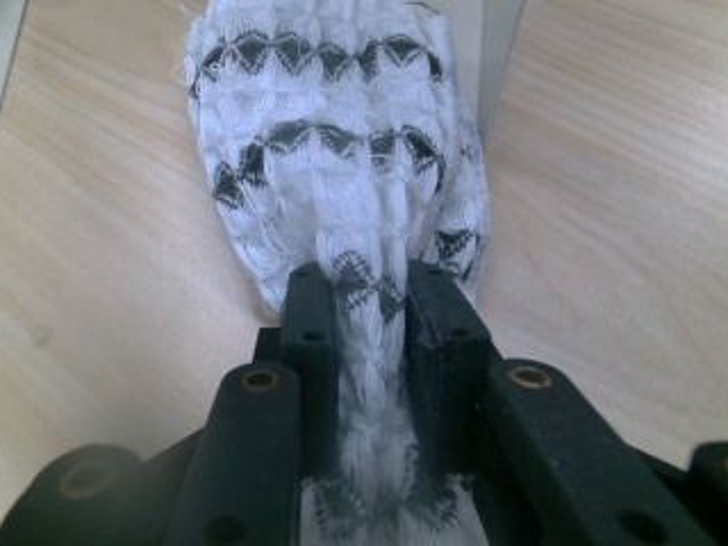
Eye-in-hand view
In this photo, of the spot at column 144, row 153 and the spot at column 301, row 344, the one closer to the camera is the spot at column 301, row 344.
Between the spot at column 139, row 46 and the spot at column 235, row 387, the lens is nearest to the spot at column 235, row 387.
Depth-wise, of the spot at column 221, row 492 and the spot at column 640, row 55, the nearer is the spot at column 221, row 492.
